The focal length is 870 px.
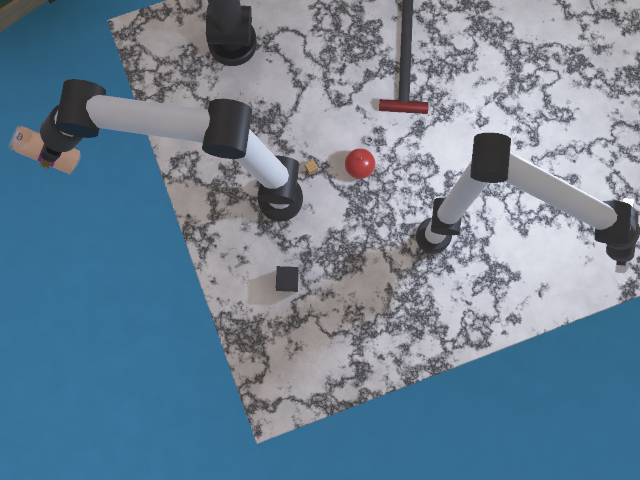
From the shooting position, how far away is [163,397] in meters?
2.474

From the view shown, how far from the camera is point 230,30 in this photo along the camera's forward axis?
1867mm

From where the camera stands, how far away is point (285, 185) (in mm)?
1747

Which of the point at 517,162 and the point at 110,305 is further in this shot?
the point at 110,305

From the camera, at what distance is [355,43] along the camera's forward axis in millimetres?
2020

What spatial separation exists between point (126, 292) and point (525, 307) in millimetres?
1194

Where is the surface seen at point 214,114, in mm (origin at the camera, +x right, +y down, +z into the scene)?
(-179, -213, 1477)

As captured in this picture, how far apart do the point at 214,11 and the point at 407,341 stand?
80.3 centimetres

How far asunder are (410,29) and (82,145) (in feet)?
3.707

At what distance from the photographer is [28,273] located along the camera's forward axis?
254.0cm

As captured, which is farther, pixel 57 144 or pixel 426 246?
pixel 426 246

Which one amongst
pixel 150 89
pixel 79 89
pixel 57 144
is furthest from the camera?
pixel 150 89

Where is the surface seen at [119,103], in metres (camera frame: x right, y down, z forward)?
(-0.350, -0.239, 1.522)

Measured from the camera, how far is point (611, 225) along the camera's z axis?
58.55 inches

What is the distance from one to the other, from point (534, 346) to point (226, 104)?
141.3 centimetres

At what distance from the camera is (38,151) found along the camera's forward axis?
1.743m

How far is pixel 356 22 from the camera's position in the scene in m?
2.031
